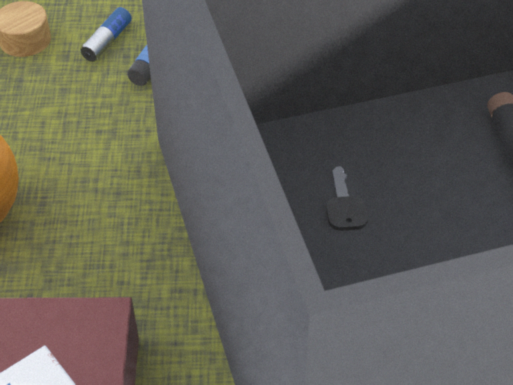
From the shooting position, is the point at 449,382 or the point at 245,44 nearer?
the point at 449,382

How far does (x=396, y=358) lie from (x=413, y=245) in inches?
10.22

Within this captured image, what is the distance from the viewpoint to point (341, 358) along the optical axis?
329 millimetres

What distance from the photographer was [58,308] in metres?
0.517

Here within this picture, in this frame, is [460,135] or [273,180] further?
[460,135]

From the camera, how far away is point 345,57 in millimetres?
640

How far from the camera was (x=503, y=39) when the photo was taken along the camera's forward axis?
2.202 feet

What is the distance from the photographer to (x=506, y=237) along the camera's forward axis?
59.8cm

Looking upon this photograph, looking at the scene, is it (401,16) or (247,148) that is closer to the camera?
(247,148)

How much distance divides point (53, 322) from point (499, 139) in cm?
32.3

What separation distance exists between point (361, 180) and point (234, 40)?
0.122m

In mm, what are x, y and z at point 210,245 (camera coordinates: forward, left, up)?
(506, 24, -27)

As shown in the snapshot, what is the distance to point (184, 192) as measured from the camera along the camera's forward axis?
56.9 centimetres

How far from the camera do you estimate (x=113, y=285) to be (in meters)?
0.579

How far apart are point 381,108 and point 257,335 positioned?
296mm

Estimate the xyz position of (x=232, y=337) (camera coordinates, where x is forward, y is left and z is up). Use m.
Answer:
(0.499, 0.012, -0.075)

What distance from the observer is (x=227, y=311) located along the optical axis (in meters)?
0.498
